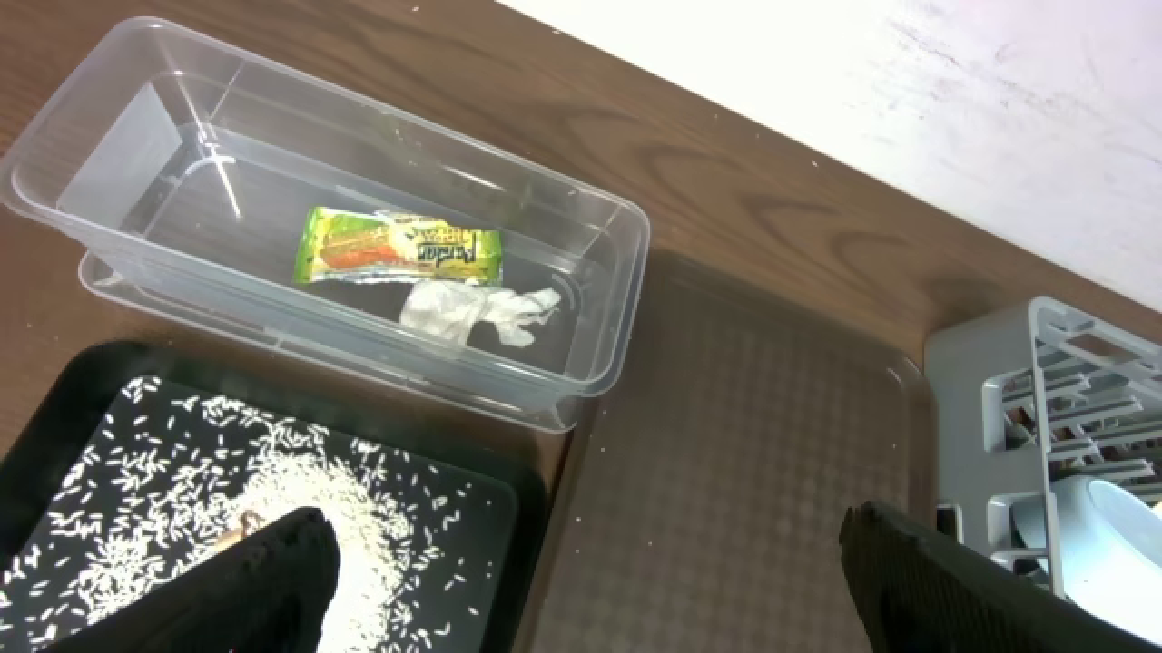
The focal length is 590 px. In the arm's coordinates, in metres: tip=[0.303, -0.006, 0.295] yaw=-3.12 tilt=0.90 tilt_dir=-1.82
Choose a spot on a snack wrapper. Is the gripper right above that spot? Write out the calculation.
Snack wrapper: pixel (393, 245)
Spot straight below the gripper: (428, 563)
Gap right in the image ≈ -0.047 m
Gap up in the image ≈ 0.205 m
Image right, in the arm's axes = (cos(yaw), sin(yaw)) = (cos(-3.12), sin(-3.12)) = (-1.000, -0.022)
Image up, in the arm's axes = (-sin(yaw), cos(yaw)) = (0.022, -1.000)
Move = gap right × image right + gap up × image up = -0.047 × (-1.000, -0.022) + 0.205 × (0.022, -1.000) = (0.052, -0.204) m
Goal = tip + move = (0.303, -0.006) + (0.052, -0.204) = (0.355, -0.210) m
Distance to move = √(0.052² + (-0.204)²) = 0.211 m
Lined up (within 0.02 m)? 0.211 ≥ 0.02, so no
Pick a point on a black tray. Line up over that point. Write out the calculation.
Black tray: pixel (111, 363)
Spot straight below the gripper: (428, 563)
Gap right in the image ≈ -0.195 m
Gap up in the image ≈ 0.106 m
Image right, in the arm's axes = (cos(yaw), sin(yaw)) = (cos(-3.12), sin(-3.12)) = (-1.000, -0.022)
Image up, in the arm's axes = (-sin(yaw), cos(yaw)) = (0.022, -1.000)
Move = gap right × image right + gap up × image up = -0.195 × (-1.000, -0.022) + 0.106 × (0.022, -1.000) = (0.197, -0.102) m
Goal = tip + move = (0.303, -0.006) + (0.197, -0.102) = (0.500, -0.108) m
Distance to move = √(0.197² + (-0.102)²) = 0.222 m
Lined up before moving (within 0.02 m)? 0.222 ≥ 0.02, so no
